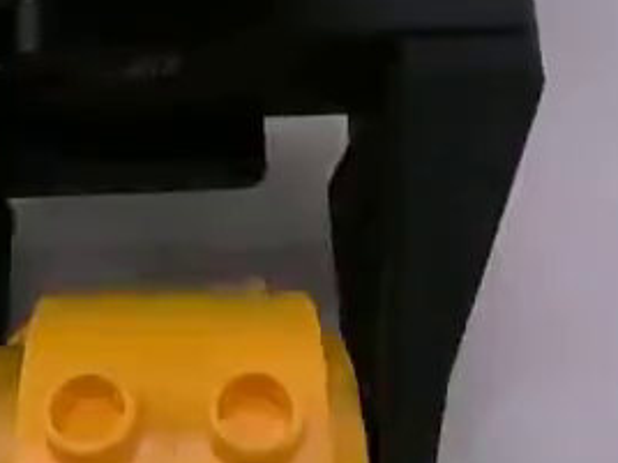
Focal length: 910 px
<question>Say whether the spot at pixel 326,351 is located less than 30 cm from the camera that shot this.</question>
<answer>Yes.</answer>
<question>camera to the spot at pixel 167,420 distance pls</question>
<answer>9.2 cm.</answer>
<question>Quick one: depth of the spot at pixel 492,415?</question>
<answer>16.7 cm.</answer>
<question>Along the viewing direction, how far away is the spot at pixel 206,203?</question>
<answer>19.2 cm.</answer>
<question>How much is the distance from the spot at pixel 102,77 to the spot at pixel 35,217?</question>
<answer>7.5 cm.</answer>
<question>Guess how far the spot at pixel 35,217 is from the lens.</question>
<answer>18.6 cm.</answer>
